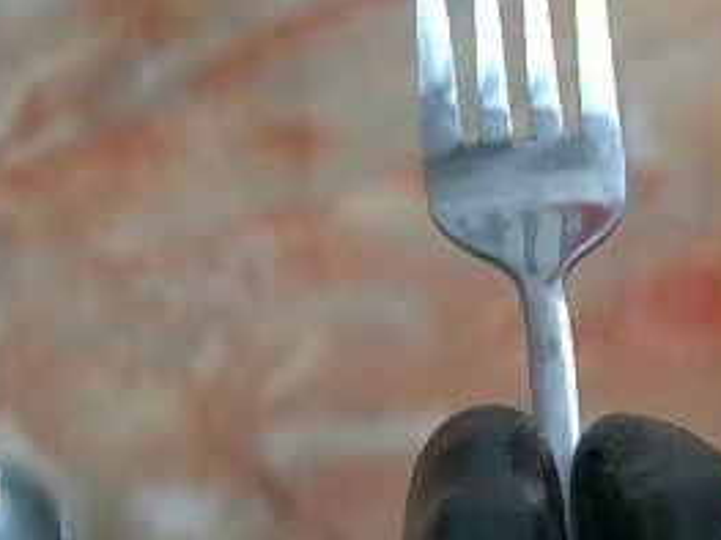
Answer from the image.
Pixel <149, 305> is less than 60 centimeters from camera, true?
yes

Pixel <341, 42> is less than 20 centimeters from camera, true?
no

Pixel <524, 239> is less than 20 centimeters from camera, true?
yes

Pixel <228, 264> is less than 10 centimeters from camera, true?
no

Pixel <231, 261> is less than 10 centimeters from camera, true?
no

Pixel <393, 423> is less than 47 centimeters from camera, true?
yes

